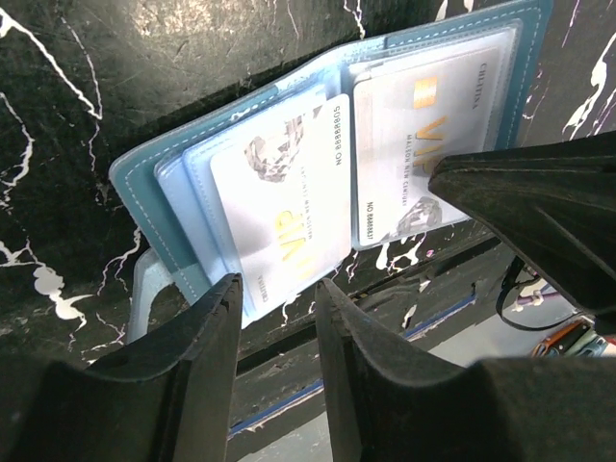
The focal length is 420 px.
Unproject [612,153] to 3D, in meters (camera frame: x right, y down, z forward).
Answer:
(0.095, -0.024, 0.135)

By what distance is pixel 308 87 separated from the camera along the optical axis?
134 millimetres

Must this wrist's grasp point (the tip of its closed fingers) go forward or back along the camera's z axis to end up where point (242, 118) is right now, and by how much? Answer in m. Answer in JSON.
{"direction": "back", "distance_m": 0.021}

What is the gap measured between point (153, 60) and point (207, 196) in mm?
43

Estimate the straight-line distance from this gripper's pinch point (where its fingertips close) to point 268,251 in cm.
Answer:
2.1

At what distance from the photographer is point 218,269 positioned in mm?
156

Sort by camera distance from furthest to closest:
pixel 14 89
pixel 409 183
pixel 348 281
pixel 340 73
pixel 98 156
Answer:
pixel 348 281 → pixel 409 183 → pixel 340 73 → pixel 98 156 → pixel 14 89

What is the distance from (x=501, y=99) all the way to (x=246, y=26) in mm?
104

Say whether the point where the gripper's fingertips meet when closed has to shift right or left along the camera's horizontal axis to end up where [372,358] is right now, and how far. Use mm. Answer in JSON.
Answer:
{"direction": "right", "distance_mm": 23}

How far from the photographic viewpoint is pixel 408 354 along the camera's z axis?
8.0 centimetres

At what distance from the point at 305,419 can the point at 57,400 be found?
342 mm

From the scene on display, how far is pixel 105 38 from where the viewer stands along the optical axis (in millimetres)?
101

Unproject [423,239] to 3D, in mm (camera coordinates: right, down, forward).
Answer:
(71, 5, 262)

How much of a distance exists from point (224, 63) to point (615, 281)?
0.158m

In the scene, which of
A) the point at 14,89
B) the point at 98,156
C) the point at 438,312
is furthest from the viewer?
the point at 438,312

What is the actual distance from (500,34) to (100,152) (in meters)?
0.137

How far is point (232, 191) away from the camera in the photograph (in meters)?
0.137

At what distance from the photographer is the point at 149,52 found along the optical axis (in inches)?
4.29

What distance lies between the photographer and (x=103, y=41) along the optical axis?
0.101 m

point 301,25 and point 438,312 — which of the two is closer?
point 301,25

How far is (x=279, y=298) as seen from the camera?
189mm

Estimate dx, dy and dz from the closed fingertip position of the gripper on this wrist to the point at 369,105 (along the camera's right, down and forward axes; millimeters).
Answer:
(33, -64, 0)

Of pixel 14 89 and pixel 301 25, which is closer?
pixel 14 89

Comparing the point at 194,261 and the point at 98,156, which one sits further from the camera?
the point at 194,261

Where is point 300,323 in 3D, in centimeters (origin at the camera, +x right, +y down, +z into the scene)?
(-0.5, 5.5, 24.7)

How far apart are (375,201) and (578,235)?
7.5 centimetres

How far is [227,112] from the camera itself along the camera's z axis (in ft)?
0.412
